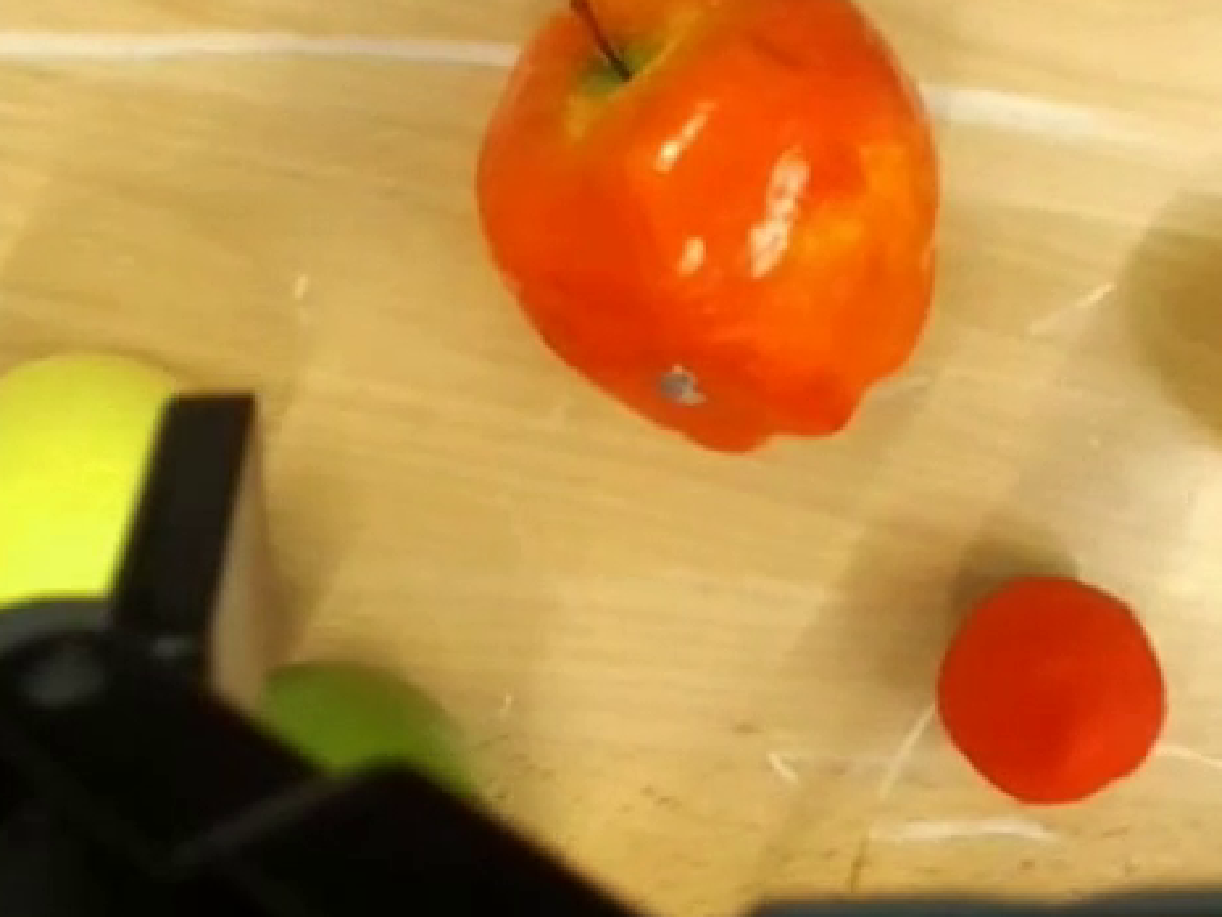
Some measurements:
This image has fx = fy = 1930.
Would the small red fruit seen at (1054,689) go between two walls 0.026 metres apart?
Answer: No.
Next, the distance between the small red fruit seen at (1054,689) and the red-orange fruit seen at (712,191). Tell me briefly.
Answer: approx 0.140 metres
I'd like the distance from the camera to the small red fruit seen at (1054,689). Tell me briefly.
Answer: Depth: 0.376 metres.
